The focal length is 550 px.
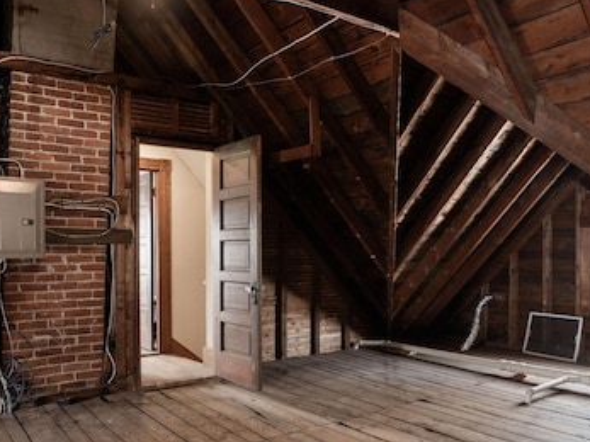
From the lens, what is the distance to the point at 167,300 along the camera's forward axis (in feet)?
20.7

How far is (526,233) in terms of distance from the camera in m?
6.54

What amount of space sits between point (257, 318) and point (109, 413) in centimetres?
132

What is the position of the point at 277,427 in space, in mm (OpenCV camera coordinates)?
(-114, 1394, 3616)

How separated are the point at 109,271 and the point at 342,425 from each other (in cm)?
228

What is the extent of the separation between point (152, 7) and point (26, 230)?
2306 millimetres

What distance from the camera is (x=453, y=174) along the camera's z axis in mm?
4854

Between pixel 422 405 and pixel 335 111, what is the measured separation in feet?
8.03

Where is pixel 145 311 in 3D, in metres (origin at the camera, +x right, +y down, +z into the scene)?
(-1.78, 1.10, 6.54)

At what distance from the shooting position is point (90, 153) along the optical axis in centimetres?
453

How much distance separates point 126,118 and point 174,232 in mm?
1855

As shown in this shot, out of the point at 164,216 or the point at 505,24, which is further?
the point at 164,216

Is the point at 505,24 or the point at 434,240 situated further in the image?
the point at 434,240

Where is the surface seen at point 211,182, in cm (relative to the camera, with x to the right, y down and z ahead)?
(-79, -35, 531)

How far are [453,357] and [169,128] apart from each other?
11.6ft

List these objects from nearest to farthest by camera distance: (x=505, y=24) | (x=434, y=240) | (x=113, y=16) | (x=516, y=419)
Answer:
(x=505, y=24) → (x=516, y=419) → (x=113, y=16) → (x=434, y=240)

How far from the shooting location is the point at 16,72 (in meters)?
4.24

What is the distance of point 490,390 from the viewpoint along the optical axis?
4605 mm

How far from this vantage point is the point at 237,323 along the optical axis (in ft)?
15.6

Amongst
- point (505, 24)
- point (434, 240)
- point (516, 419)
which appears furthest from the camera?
point (434, 240)

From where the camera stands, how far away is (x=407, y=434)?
3.48m

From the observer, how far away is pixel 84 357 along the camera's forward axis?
4.39 m

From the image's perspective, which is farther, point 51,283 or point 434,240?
point 434,240
